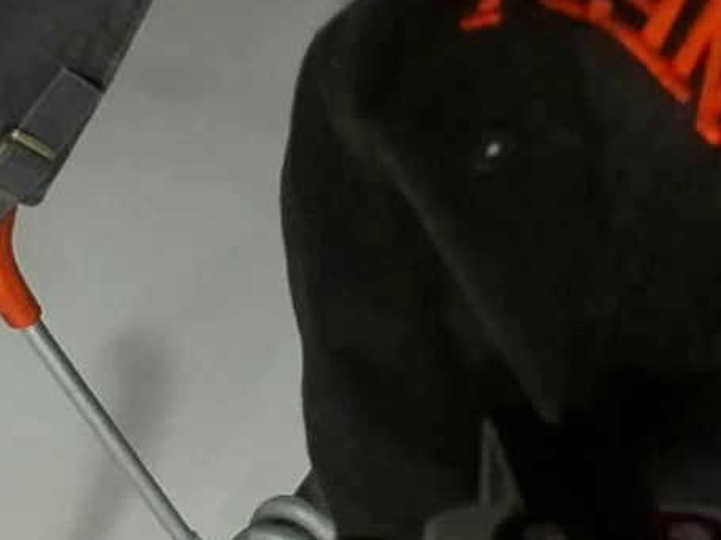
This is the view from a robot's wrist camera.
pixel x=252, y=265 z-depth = 95.6 centimetres.
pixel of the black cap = x=674, y=211
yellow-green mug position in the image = Not in view.
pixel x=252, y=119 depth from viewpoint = 110.4 centimetres.
